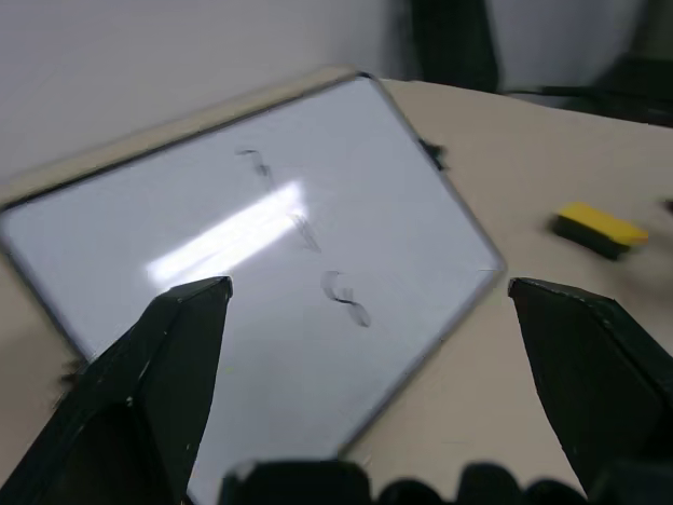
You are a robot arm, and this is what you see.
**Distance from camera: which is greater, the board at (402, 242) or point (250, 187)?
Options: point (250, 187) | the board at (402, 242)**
the board at (402, 242)

